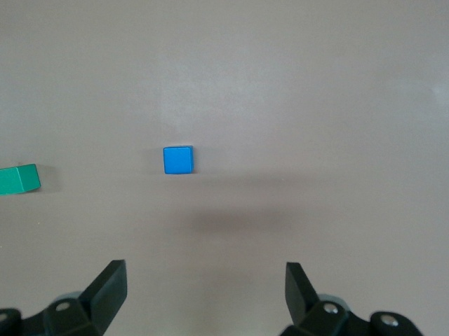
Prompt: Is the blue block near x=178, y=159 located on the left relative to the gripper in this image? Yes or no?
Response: Yes

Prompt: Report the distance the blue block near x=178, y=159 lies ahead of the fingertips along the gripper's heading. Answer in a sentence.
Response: For the fingertips to be even with the blue block near x=178, y=159, the arm must advance 0.34 m.

